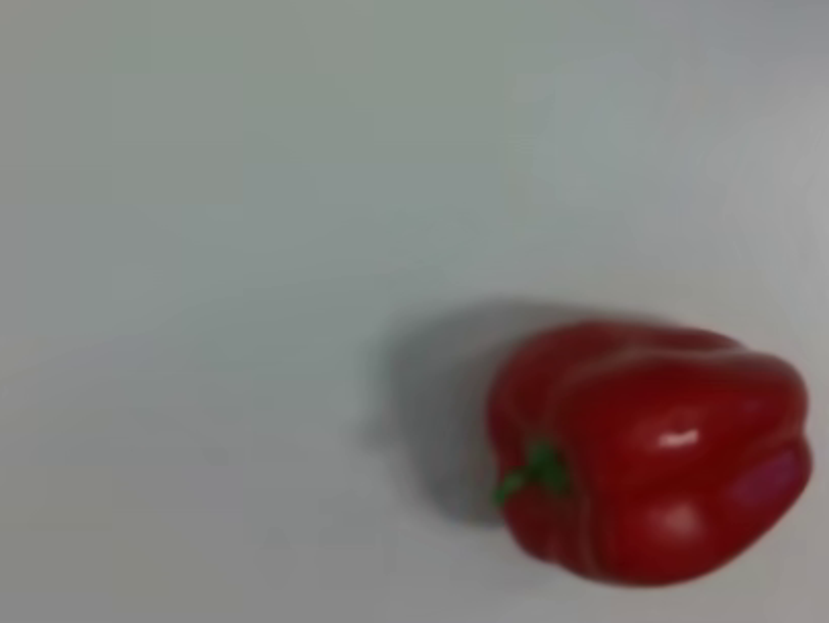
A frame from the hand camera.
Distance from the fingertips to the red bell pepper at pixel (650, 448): 199 millimeters.
